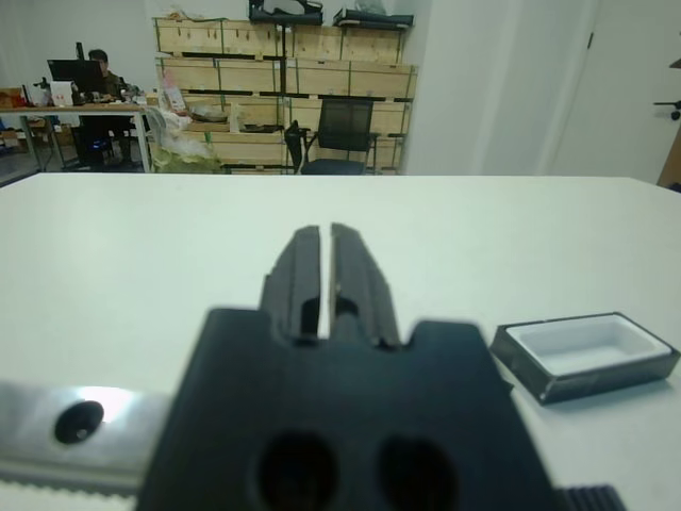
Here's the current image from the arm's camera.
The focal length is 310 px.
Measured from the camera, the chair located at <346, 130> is 238.4 cm away.
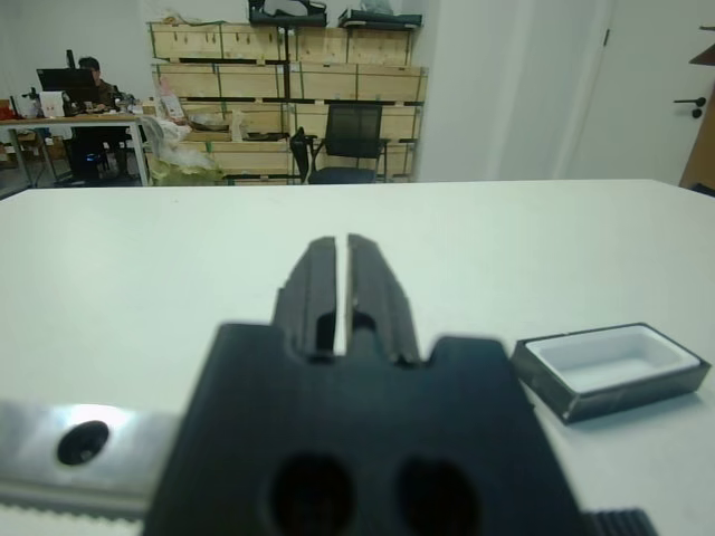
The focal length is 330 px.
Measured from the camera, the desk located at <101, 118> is 235.0 cm away.
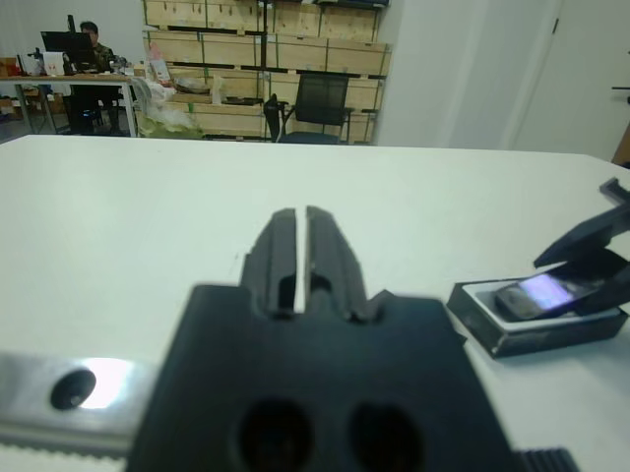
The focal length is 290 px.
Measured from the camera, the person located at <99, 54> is 274.2 cm away.
